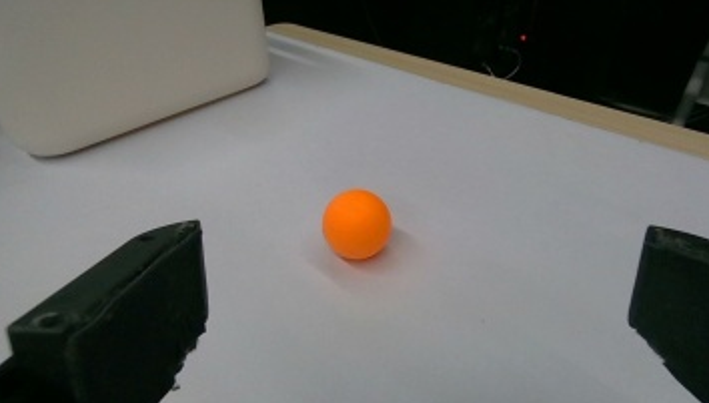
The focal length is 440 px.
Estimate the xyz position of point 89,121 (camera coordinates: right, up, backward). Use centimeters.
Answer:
(-21.8, 6.6, -36.5)

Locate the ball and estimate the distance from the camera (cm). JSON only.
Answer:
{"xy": [355, 225], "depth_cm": 23.5}

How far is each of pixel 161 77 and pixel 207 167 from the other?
0.109m

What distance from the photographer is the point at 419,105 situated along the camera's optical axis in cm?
41.4

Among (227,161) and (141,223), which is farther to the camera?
(227,161)

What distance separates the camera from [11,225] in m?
0.301

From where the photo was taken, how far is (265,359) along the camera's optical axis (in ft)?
0.676

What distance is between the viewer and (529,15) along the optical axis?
1.528 meters

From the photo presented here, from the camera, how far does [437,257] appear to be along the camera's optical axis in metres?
0.250

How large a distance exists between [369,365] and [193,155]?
24.1 cm

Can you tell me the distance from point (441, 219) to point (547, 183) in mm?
88

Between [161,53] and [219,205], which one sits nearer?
[219,205]

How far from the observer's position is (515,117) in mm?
386

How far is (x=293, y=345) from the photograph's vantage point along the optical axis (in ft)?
0.691

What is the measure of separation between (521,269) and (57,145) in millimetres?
363

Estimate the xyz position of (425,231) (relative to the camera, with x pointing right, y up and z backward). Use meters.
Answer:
(0.044, -0.019, -0.268)

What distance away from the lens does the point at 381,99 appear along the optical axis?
430mm

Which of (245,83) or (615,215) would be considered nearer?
(615,215)
